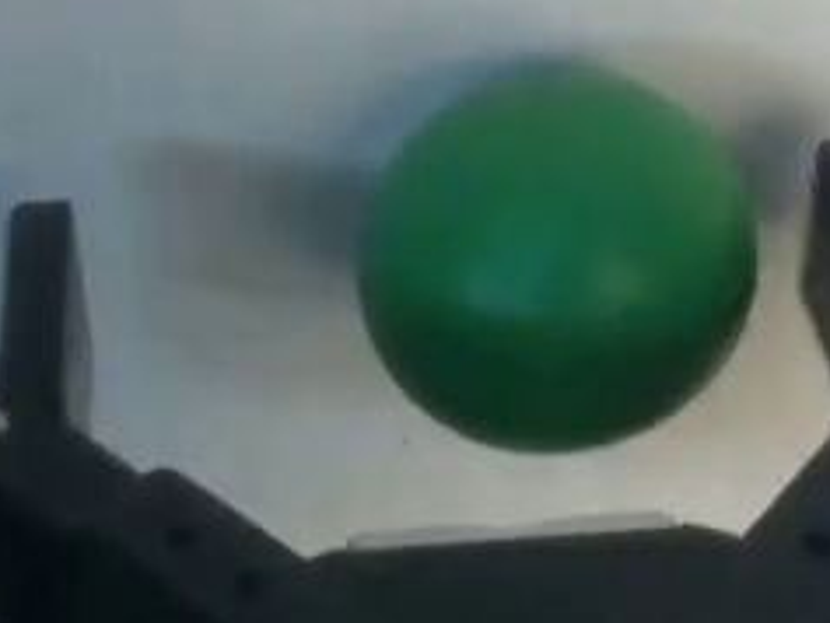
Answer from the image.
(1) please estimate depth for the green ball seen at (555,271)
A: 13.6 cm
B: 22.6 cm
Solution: B
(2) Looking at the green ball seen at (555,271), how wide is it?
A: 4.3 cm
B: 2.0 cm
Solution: A
